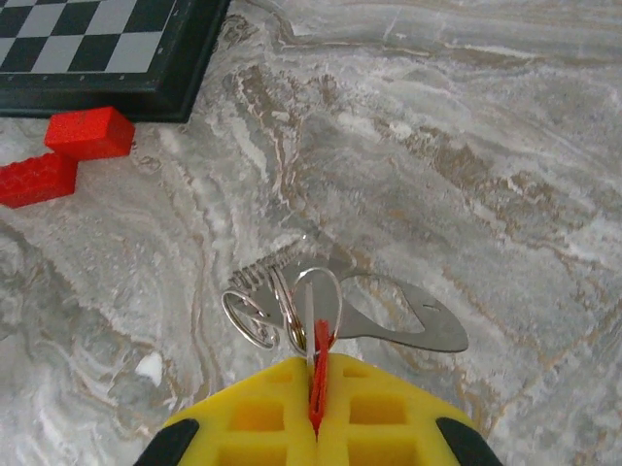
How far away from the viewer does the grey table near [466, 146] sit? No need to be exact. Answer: ~0.25 m
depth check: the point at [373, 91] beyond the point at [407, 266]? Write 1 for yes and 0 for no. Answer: 1
